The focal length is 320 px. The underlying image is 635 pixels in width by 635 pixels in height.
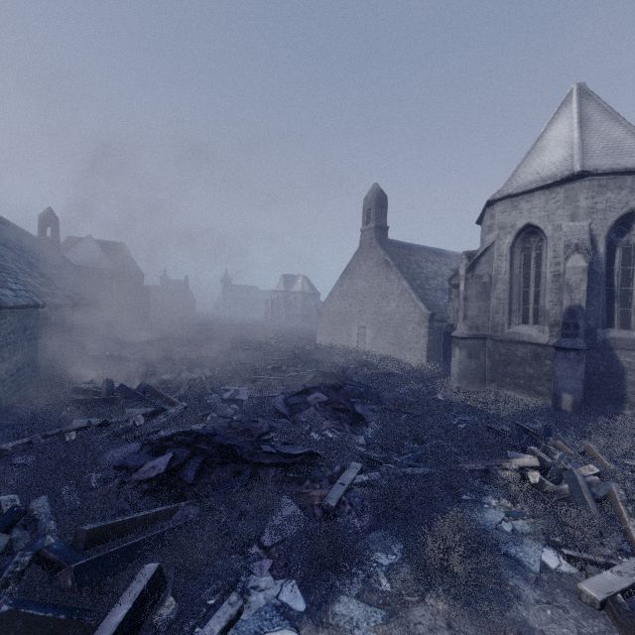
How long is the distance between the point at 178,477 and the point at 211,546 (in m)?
1.46

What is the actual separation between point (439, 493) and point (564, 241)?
8.87 meters

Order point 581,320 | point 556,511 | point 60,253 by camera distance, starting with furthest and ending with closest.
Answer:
point 60,253
point 581,320
point 556,511

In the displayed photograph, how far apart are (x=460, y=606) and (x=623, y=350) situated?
1023 centimetres

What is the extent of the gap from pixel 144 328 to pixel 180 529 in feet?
131

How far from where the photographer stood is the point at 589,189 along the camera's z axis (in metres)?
9.69

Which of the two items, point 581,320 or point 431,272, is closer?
point 581,320

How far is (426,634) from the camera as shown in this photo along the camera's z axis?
295 cm

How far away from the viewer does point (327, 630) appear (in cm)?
295

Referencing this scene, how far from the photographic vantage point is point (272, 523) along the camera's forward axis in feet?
14.1

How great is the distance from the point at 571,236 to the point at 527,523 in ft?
28.9

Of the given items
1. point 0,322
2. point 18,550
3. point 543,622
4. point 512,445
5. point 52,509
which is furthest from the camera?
point 0,322

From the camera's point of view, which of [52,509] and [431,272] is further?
[431,272]

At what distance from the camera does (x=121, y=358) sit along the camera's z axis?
14.8 metres

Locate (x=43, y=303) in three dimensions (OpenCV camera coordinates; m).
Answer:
(-9.36, -0.49, 10.83)

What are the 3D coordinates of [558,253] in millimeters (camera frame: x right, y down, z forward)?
(7821, -2080, 10320)

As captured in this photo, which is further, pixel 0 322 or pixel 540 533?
pixel 0 322

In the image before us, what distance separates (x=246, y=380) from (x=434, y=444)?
8193 mm

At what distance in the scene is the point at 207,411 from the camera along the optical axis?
8.05m

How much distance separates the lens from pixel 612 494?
185 inches

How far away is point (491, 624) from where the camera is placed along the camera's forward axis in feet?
9.87

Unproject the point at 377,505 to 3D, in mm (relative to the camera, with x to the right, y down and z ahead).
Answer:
(840, 2630, 4441)

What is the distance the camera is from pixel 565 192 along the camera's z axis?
10.2 metres
